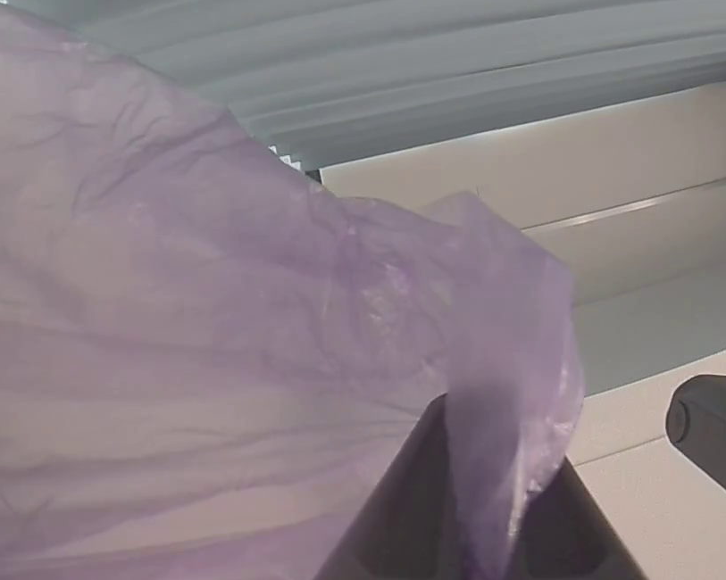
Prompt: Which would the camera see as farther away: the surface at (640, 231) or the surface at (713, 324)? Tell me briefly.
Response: Farther: the surface at (640, 231)

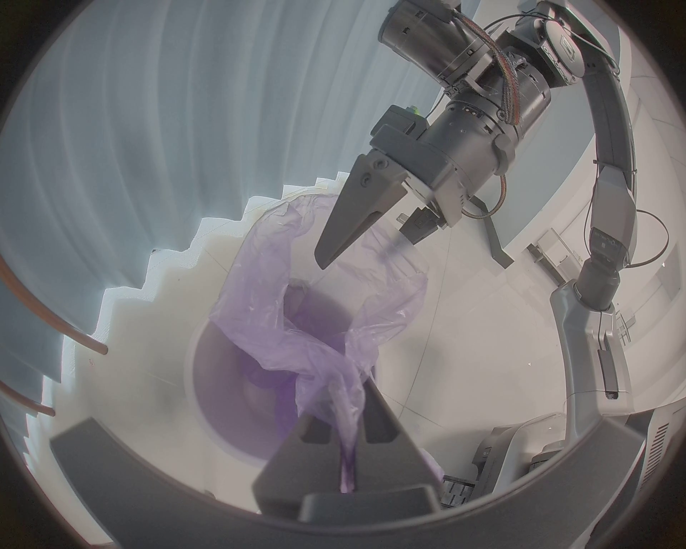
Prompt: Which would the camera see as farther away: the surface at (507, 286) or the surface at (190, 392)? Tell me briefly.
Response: Farther: the surface at (507, 286)

